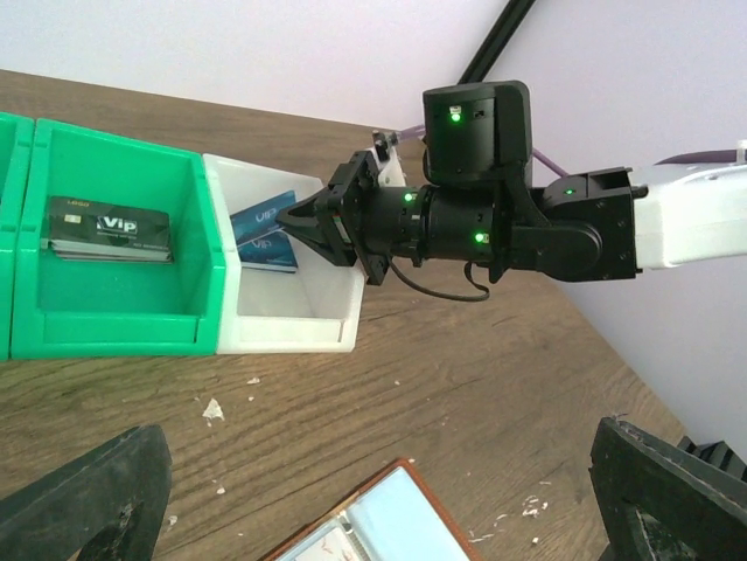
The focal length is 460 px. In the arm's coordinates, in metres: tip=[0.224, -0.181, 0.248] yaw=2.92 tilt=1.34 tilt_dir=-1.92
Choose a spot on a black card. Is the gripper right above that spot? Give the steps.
Black card: pixel (106, 229)
Spot straight below the gripper: below the image
Error right in the image ≈ -0.147 m
Error up in the image ≈ 0.271 m
Image right, in the arm's axes = (cos(yaw), sin(yaw)) = (cos(2.92), sin(2.92)) = (-0.976, 0.220)
Image up, in the arm's axes = (-sin(yaw), cos(yaw)) = (-0.220, -0.976)
Move = error right * image right + error up * image up = -0.147 * (-0.976, 0.220) + 0.271 * (-0.220, -0.976) = (0.084, -0.297) m
Target = tip + move = (0.224, -0.181) + (0.084, -0.297) = (0.308, -0.478) m
Length of the move = sqrt(0.084^2 + (-0.297)^2) = 0.309 m
Lined up (within 0.02 m)? 0.309 >= 0.02, so no
